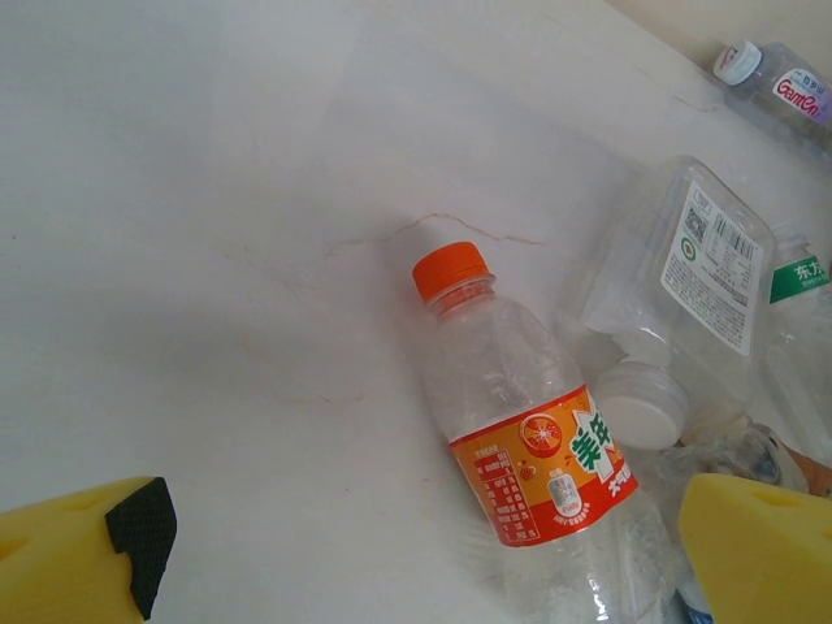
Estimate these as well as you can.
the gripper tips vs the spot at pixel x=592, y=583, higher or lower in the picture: Higher.
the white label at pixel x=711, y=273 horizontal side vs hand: Right.
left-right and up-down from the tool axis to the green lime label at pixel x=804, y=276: Right by 23.8 cm, down by 4.5 cm.
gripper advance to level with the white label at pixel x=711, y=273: 17.4 cm.
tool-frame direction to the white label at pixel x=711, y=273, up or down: Down.
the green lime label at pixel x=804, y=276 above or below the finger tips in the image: Above.
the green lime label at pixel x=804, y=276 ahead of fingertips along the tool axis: 22.5 cm.
